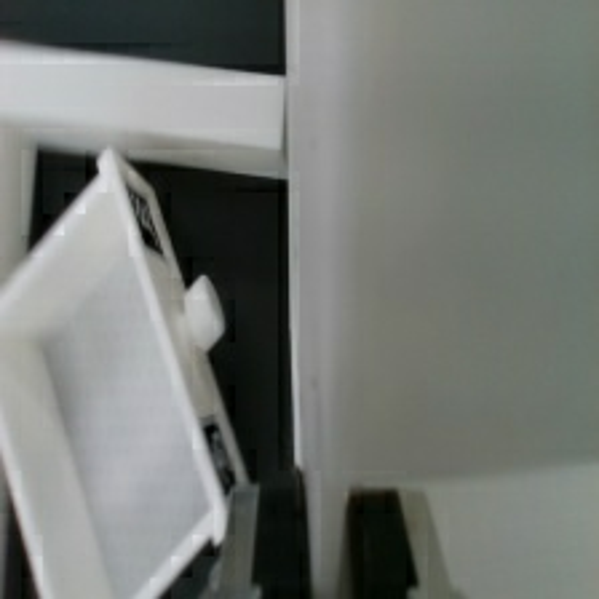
Prompt: Can you tell how far the spot at x=282, y=279 is from the camera? Roughly is fine. Use a full sentence.
Response: Relative to the camera, the spot at x=282, y=279 sits at a depth of 0.22 m.

Prompt: Is the spot at x=538, y=538 nearer to the point the photo was taken from than the spot at x=276, y=330? Reply YES or NO.
Response: YES

Prompt: Camera-to-spot at x=159, y=522 range? Roughly is fine. Use a full sentence.
Response: Measured from the camera, the spot at x=159, y=522 is 0.22 m away.

